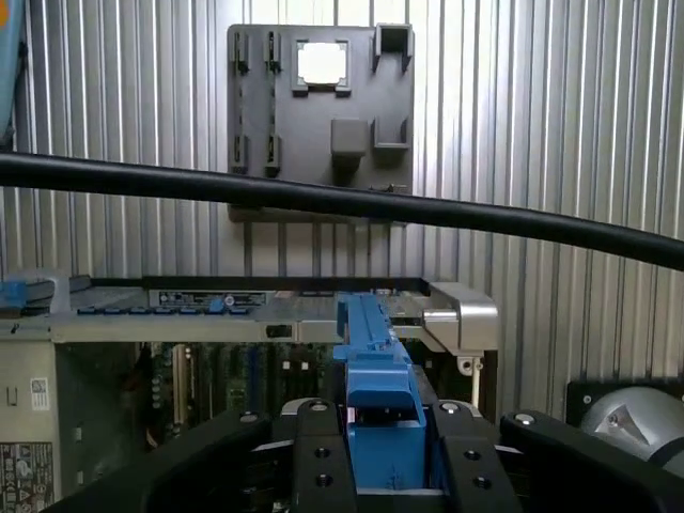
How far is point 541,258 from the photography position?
0.489 m

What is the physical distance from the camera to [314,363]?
18.41 inches

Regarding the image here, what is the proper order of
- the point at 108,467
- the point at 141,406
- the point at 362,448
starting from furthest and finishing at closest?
the point at 141,406, the point at 108,467, the point at 362,448

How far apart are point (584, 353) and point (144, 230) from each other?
53.5 cm

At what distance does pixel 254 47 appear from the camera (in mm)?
453

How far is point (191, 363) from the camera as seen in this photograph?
46.9 cm

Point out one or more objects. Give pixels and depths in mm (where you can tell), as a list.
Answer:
- black cable [322, 197]
- grey holder [311, 122]: 465 mm

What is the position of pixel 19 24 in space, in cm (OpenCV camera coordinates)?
(-34.2, -25.2, 44.3)

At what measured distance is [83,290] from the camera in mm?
457

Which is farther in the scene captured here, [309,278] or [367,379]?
[309,278]

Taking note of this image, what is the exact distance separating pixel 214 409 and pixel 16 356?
21.0cm

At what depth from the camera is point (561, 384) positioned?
500 millimetres

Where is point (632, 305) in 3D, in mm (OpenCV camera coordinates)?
(345, 52, 494)

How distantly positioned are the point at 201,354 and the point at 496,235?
36.3 centimetres

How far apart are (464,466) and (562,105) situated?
509 mm

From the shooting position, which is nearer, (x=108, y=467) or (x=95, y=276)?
(x=108, y=467)

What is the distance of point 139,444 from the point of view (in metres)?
0.457

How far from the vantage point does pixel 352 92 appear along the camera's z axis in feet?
1.517
